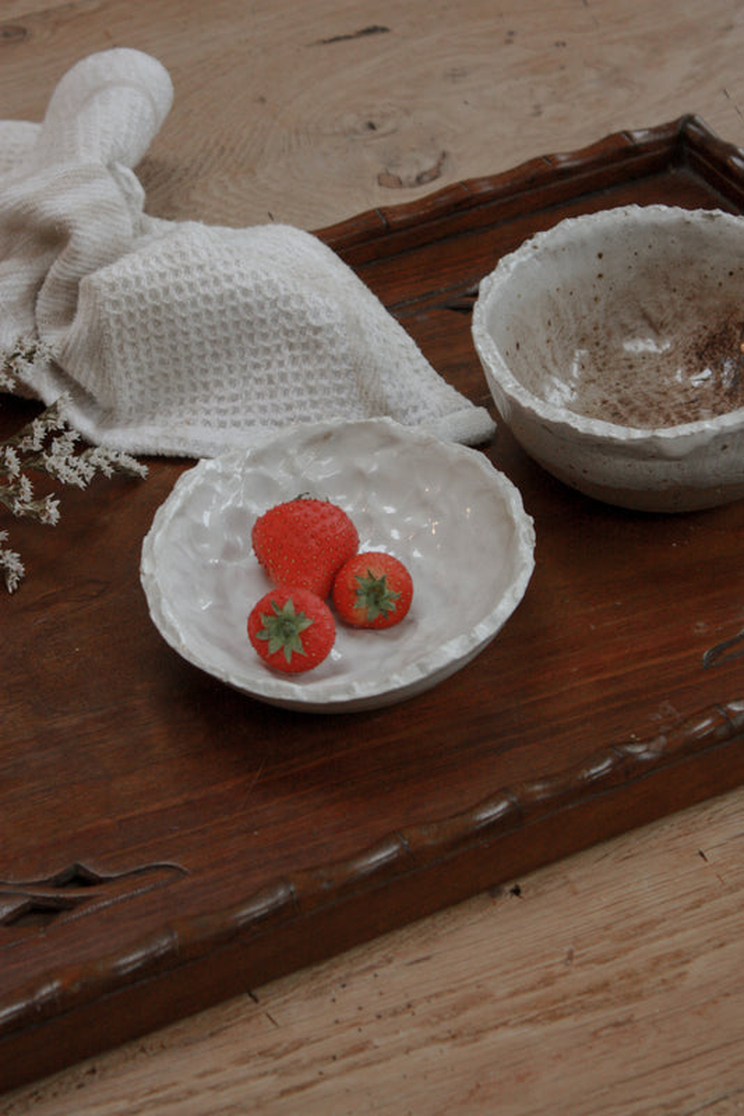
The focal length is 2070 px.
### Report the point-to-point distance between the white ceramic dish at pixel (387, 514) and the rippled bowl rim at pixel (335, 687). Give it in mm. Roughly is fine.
104 millimeters

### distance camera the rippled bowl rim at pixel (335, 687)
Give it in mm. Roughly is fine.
684 millimeters

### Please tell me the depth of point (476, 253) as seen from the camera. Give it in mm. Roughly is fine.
891 millimeters

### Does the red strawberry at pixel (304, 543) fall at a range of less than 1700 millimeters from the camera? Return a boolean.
True

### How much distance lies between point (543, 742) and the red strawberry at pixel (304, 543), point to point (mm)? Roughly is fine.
108 millimeters

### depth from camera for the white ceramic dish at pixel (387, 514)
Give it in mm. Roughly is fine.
768 millimeters

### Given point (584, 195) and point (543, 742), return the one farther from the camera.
Point (584, 195)

